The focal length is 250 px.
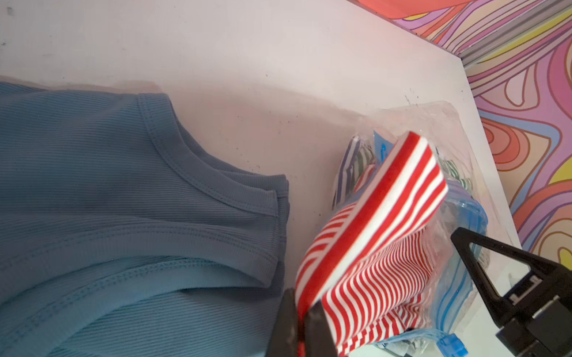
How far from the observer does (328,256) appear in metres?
0.087

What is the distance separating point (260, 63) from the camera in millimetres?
270

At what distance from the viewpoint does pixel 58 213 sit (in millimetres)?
151

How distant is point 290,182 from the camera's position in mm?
253

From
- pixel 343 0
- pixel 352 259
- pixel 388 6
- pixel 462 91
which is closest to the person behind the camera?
pixel 352 259

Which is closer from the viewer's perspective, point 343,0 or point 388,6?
point 343,0

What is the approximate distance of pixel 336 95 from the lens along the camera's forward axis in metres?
0.322

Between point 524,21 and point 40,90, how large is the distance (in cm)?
84.5

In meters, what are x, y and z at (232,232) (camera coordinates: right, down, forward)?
(-0.038, 0.037, 0.183)

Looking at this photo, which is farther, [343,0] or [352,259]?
[343,0]

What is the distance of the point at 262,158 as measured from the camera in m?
0.243

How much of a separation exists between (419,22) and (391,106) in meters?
0.272

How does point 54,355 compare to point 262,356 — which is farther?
point 262,356

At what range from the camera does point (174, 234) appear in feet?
0.537

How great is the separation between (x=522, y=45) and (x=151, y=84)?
784 millimetres

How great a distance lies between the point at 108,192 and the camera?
0.162m

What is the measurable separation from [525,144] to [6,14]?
841mm

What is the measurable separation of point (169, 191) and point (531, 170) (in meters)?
0.744

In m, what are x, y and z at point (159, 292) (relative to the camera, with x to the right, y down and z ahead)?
(-0.076, 0.064, 0.154)

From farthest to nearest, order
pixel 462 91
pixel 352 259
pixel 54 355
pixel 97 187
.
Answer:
pixel 462 91 > pixel 97 187 > pixel 54 355 > pixel 352 259

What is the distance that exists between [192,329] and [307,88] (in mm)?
252

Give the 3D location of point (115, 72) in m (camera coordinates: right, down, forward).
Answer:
(-0.134, -0.078, 0.195)

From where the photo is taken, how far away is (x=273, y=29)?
292 millimetres
